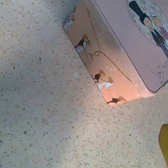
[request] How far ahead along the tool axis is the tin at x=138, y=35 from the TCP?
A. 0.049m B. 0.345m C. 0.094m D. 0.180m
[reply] D.
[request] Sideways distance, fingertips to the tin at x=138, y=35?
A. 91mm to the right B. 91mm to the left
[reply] A.
